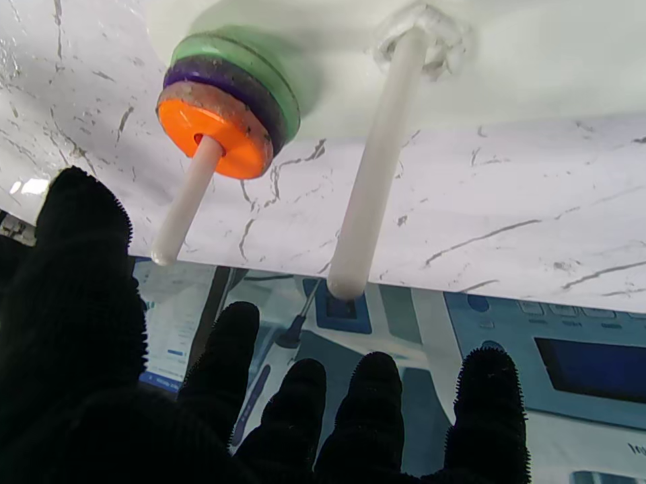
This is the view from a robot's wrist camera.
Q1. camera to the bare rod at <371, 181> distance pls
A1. 10.2 cm

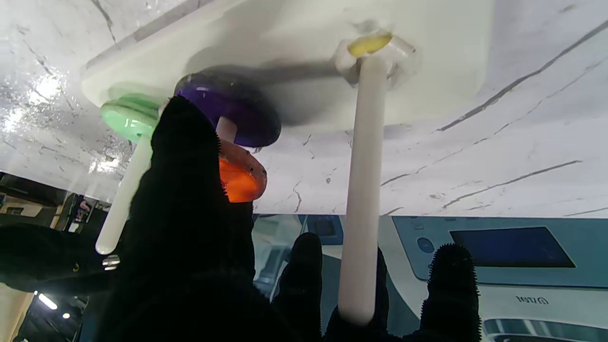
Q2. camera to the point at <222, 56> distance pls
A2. 11.1 cm

